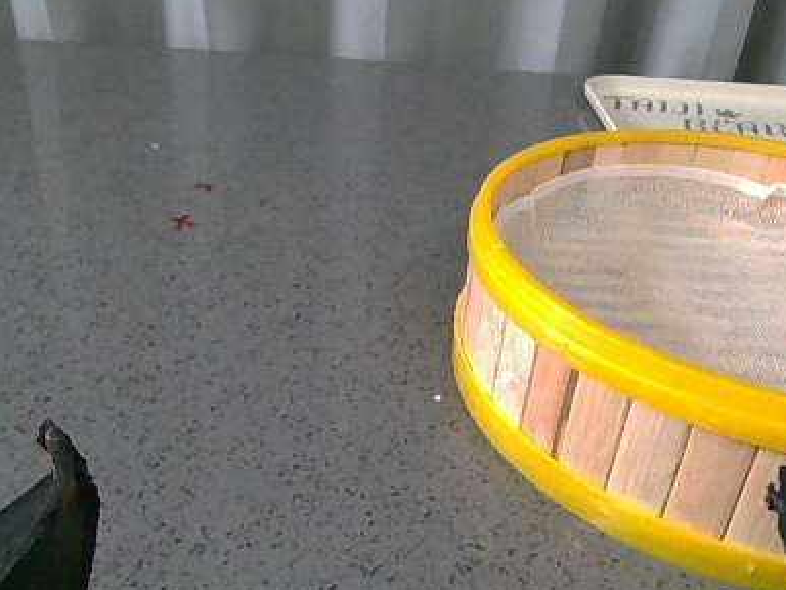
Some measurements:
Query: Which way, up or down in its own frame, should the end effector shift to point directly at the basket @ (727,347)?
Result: Down
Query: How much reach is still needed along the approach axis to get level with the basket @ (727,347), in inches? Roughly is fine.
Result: 7 in
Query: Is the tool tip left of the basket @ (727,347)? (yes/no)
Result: Yes
